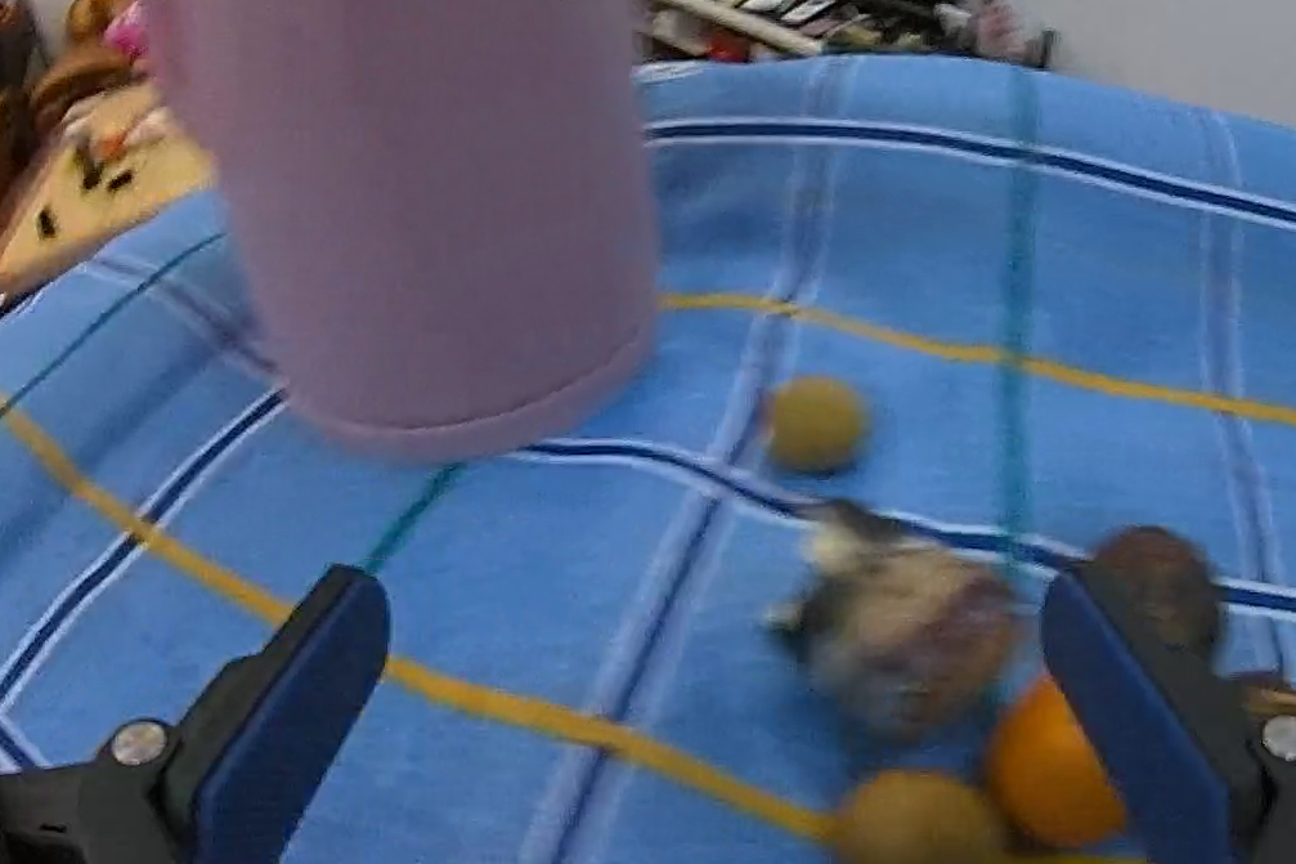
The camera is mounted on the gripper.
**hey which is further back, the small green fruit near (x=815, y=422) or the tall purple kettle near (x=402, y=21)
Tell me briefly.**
The small green fruit, by depth.

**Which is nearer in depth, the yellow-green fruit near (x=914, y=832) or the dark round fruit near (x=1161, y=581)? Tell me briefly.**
Looks like the yellow-green fruit.

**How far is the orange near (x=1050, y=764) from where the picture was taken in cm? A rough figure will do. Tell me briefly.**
Looks like 12cm.

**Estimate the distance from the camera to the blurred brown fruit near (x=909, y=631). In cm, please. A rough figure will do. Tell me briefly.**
Maybe 13cm.

